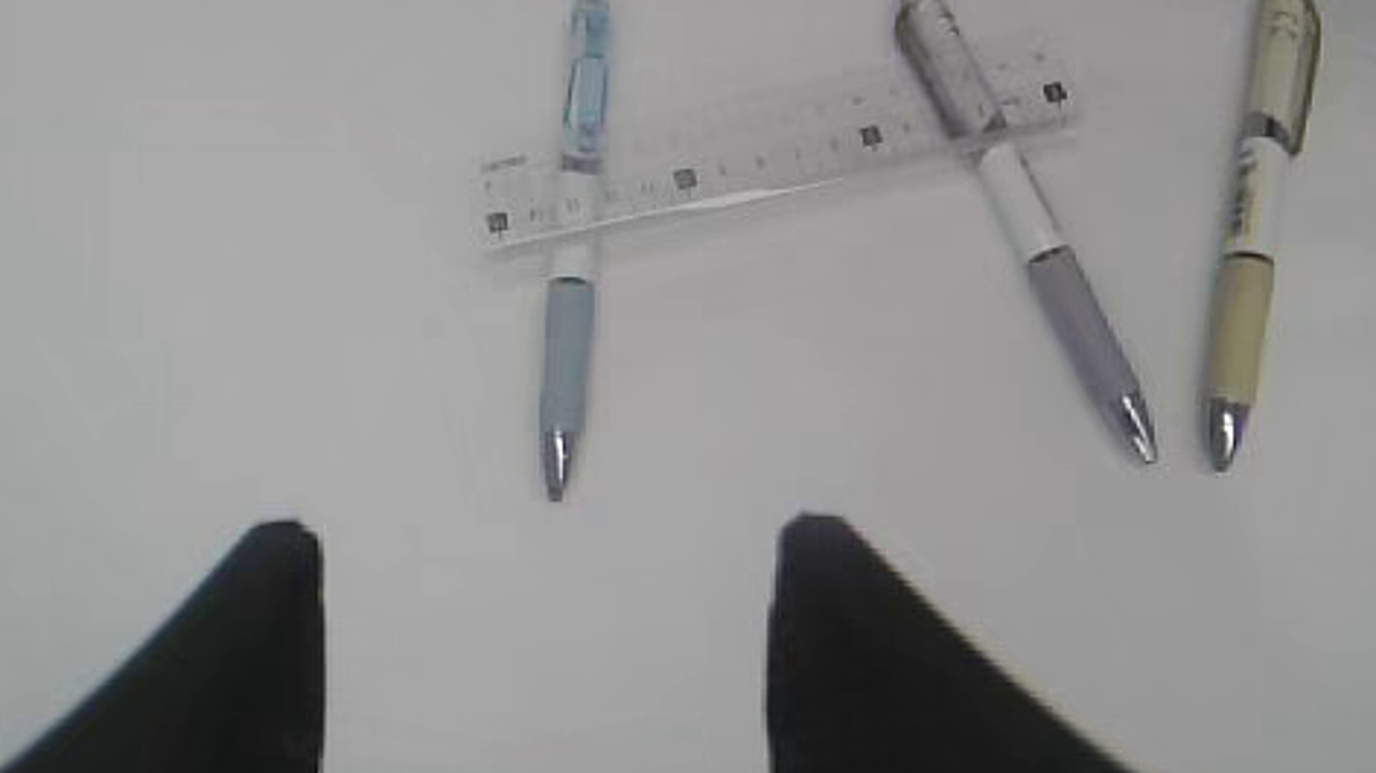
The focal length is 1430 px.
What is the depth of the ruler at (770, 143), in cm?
37.3
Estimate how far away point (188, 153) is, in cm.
39.3
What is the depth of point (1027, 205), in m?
0.367
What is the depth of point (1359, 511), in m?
0.343
